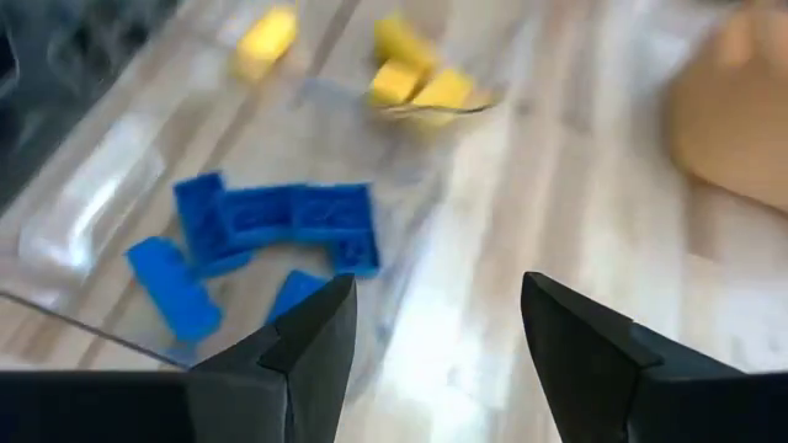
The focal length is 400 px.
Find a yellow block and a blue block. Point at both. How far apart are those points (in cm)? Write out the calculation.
Yellow block: at (264, 44), depth ≈ 30.5 cm
Blue block: at (190, 311), depth ≈ 24.0 cm
Offset across the image ≈ 19.2 cm
Depth offset = 30.5 − 24.0 = 6.5 cm
Total distance = √(offset across the image² + depth offset²) = √(19.2² + 6.5²) = 20.3 cm
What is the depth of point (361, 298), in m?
0.272
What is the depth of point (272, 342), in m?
0.067
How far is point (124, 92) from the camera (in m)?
0.298
